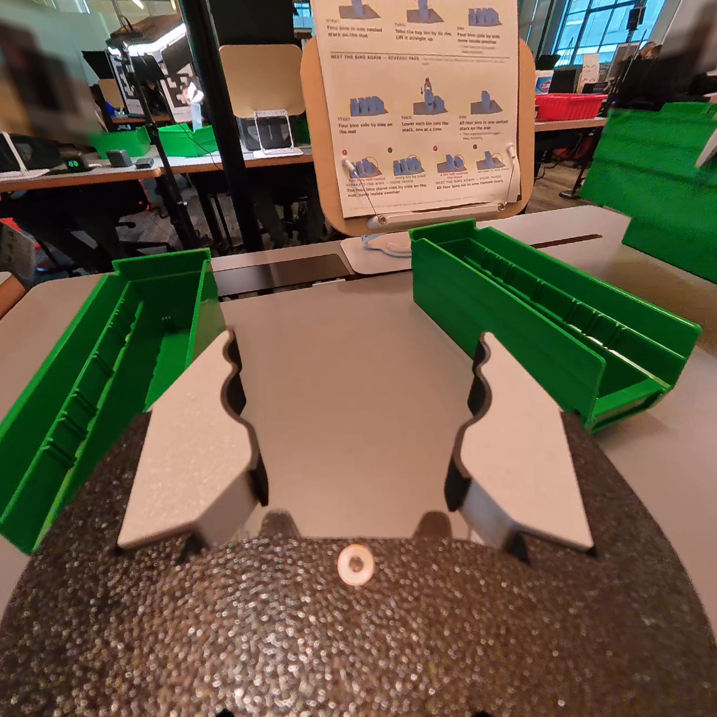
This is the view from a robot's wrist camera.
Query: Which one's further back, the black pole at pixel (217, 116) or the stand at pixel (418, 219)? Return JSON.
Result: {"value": "black pole"}
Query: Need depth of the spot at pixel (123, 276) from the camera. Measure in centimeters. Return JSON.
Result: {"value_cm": 35.1}
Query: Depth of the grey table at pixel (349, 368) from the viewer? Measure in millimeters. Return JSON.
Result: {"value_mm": 352}
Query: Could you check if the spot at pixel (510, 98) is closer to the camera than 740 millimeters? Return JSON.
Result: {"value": true}
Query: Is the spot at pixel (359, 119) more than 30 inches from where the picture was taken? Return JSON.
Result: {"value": false}
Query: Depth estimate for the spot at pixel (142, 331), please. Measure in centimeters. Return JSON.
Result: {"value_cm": 34.9}
